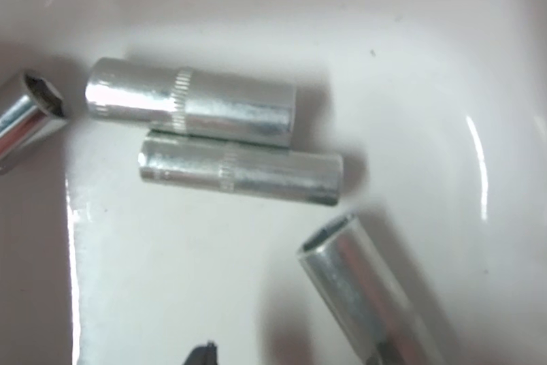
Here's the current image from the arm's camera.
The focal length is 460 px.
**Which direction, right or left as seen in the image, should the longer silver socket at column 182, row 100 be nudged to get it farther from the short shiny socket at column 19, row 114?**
Right.

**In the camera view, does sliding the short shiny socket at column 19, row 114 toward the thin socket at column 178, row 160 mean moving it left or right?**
Right.

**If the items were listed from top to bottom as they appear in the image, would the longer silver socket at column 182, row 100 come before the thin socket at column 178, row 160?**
Yes.

